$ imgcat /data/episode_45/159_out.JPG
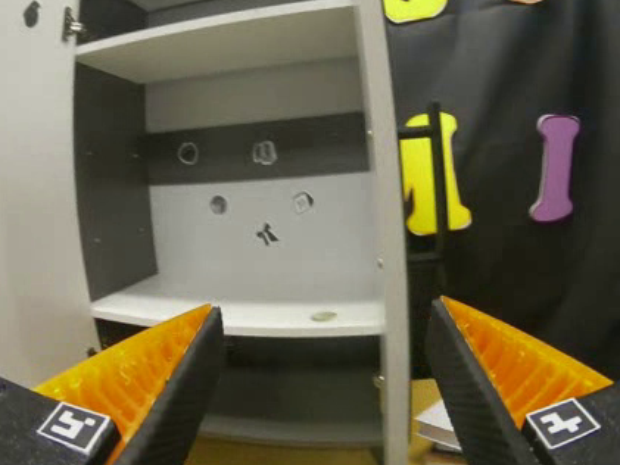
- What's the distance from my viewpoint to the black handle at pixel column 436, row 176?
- 966 mm
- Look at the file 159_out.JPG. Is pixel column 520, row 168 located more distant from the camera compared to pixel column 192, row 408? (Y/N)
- Y
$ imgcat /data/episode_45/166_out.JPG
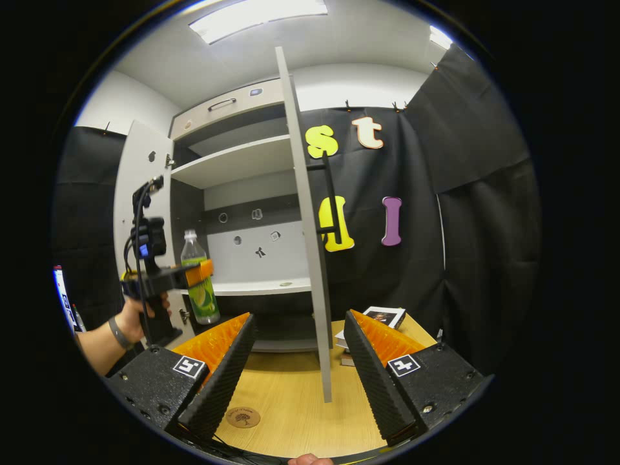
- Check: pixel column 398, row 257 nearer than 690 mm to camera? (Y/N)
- N
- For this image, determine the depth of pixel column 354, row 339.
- 112 mm
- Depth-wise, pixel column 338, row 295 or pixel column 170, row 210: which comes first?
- pixel column 170, row 210
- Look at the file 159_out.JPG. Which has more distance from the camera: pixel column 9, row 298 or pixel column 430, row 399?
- pixel column 430, row 399
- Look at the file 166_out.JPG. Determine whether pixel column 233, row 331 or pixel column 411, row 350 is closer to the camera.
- pixel column 411, row 350
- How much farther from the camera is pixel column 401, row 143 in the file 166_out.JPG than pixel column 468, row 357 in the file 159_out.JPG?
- 936 mm
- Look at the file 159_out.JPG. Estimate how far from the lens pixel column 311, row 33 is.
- 595 mm
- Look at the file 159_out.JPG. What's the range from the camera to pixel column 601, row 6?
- 886 mm
